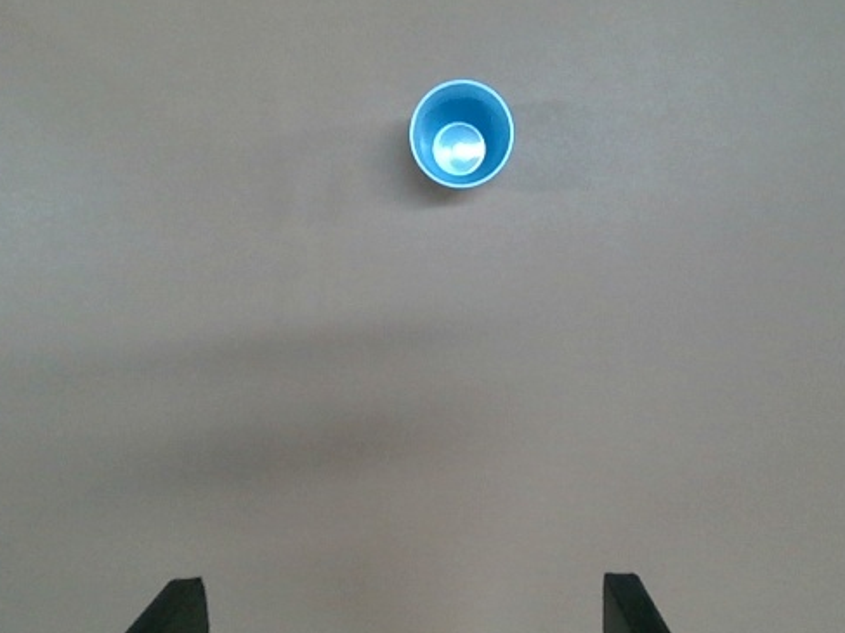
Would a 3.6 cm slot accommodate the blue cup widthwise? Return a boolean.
false
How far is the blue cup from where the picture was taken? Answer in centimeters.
59.5
